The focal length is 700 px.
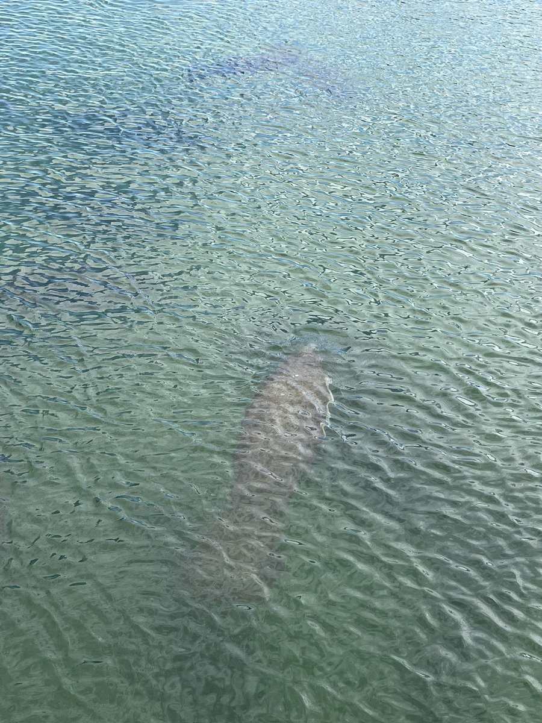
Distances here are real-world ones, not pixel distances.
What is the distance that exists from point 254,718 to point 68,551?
4588 millimetres

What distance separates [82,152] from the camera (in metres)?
27.5

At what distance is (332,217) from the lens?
24.9 metres

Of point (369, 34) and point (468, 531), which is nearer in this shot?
point (468, 531)

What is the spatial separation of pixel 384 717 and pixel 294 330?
10832mm

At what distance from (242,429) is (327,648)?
5612 mm

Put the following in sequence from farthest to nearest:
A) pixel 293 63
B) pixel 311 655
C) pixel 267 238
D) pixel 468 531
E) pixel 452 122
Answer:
pixel 293 63, pixel 452 122, pixel 267 238, pixel 468 531, pixel 311 655

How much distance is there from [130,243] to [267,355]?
7.13 metres

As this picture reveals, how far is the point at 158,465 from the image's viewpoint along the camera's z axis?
589 inches

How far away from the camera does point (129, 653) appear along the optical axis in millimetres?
11266

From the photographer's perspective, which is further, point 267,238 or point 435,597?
point 267,238

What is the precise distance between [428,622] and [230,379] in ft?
25.1

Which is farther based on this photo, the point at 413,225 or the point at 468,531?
the point at 413,225

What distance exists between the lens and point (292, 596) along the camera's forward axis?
1247 cm

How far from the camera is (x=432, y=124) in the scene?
3209 centimetres

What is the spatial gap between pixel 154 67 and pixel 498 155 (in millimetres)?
18325

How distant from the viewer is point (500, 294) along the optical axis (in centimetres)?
2141

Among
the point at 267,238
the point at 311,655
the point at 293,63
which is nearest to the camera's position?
the point at 311,655

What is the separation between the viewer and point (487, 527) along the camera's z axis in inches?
554

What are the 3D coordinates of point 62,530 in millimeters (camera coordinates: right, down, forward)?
(-3952, 3209, 13305)

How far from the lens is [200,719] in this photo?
10.5 m

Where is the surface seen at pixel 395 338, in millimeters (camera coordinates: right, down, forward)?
(3460, -642, 19391)

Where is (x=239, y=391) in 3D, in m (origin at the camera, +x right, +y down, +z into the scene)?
(-0.77, 0.74, 17.05)
